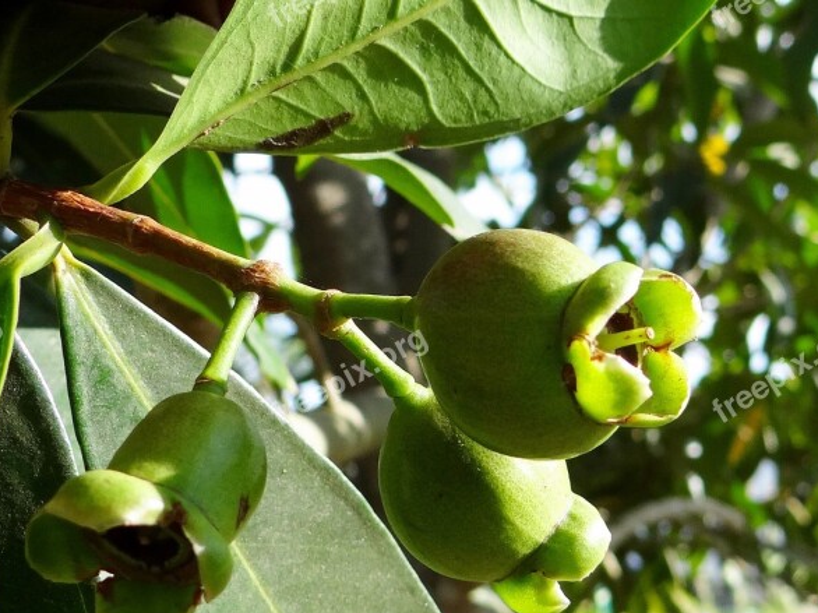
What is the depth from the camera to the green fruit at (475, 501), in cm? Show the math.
Edge pixels: (386, 429), (566, 517)
Actual size across the view ≈ 3.2 cm
Size in pixels = √((566 − 386)² + (517 − 429)²) = 200 px
Focal length ≈ 1060 px
Distance = focal length × actual size ÷ size in pixels = 1060 × 3.2 ÷ 200 = 17.0 cm
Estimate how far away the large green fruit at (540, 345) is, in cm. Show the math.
Edge pixels: (414, 323), (700, 323)
Actual size across the view ≈ 3.8 cm
Size in pixels = 700 − 414 = 286 px
Distance = focal length × actual size ÷ size in pixels = 1060 × 3.8 ÷ 286 = 14.1 cm
